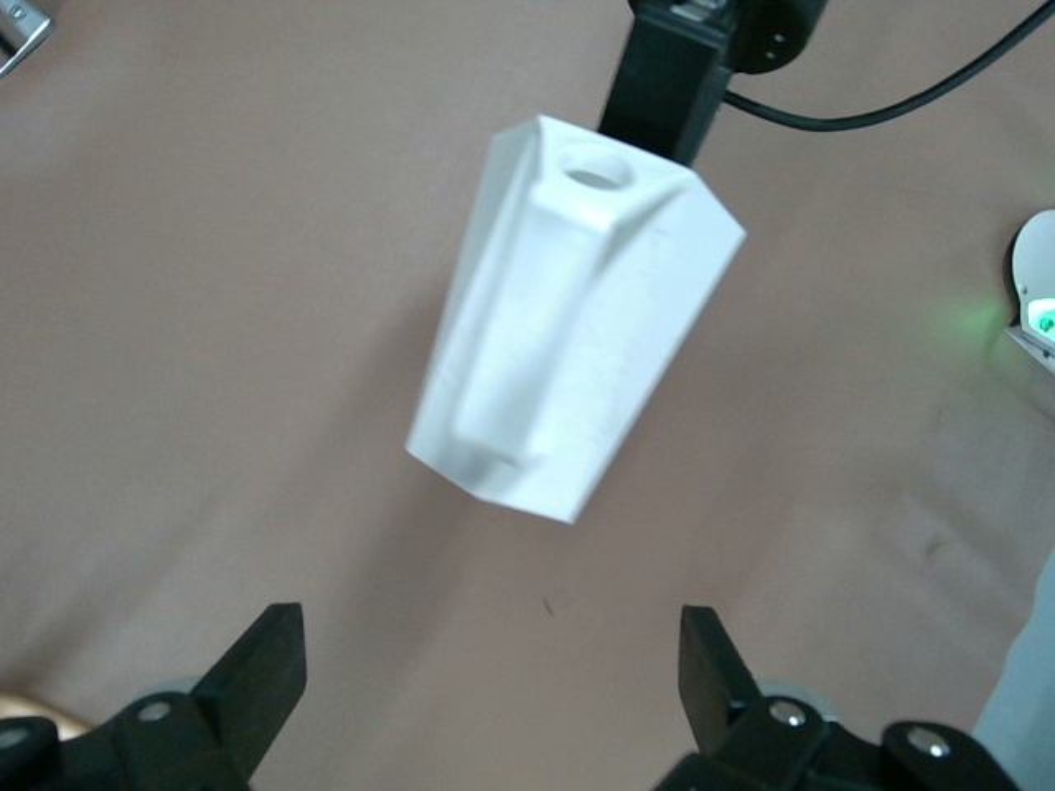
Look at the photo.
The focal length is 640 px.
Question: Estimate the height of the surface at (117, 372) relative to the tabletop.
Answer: 0 millimetres

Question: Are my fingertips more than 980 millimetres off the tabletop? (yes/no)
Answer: no

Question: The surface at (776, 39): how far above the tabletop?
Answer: 357 millimetres

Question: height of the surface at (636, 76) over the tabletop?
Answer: 348 millimetres

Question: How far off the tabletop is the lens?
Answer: 603 millimetres

